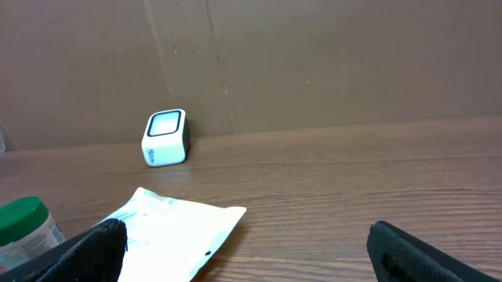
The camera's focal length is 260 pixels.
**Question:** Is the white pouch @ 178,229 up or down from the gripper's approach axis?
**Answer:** Down

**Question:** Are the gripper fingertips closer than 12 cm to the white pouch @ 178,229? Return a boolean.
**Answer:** False

